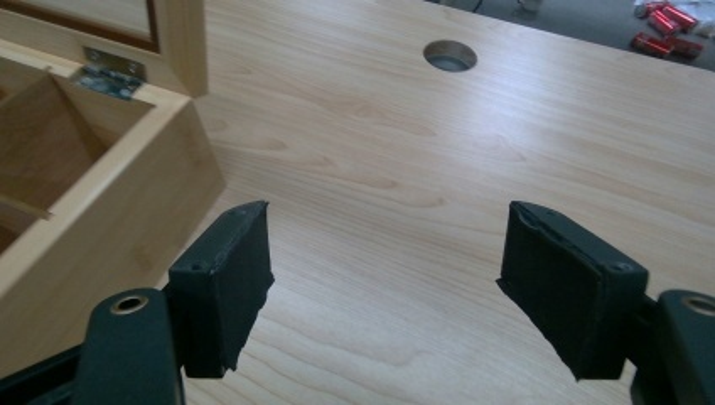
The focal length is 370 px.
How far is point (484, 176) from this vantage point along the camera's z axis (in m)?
0.258

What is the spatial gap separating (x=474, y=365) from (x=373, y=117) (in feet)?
0.609

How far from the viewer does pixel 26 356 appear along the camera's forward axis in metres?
0.143

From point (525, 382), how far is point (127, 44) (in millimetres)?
261

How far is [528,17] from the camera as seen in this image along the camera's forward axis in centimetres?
167.6

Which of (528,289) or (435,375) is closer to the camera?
(528,289)

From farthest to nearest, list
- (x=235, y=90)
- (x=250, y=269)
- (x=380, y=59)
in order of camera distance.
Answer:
(x=380, y=59) → (x=235, y=90) → (x=250, y=269)

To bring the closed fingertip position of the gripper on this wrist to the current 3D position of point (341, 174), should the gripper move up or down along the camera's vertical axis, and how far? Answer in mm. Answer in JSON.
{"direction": "up", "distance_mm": 25}

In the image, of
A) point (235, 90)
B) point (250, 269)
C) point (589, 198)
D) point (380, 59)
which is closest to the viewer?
point (250, 269)

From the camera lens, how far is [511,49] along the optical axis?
34.8 centimetres

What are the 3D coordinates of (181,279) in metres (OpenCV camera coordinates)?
(-0.032, 0.014, 0.066)

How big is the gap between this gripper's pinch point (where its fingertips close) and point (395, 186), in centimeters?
13.9

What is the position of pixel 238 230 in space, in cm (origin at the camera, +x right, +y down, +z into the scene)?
(-2.6, 0.6, 8.2)

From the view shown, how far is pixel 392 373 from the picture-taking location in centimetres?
18.2

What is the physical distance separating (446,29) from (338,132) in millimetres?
181

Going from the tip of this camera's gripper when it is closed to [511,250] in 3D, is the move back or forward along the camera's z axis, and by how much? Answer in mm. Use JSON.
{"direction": "back", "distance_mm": 19}

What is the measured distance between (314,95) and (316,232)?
0.420 feet

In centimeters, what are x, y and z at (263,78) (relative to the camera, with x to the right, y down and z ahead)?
(-7.8, -10.4, 30.7)

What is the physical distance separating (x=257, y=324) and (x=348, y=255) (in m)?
0.063

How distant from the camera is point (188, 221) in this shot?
8.52 inches

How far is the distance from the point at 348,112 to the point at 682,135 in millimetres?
267

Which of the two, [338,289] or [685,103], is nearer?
[338,289]

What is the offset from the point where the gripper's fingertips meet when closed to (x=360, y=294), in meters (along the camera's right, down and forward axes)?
(-0.007, 0.045, 0.093)

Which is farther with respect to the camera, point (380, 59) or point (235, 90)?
point (380, 59)

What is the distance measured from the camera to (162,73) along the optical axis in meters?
0.182

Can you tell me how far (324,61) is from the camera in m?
0.324

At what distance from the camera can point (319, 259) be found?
216 millimetres
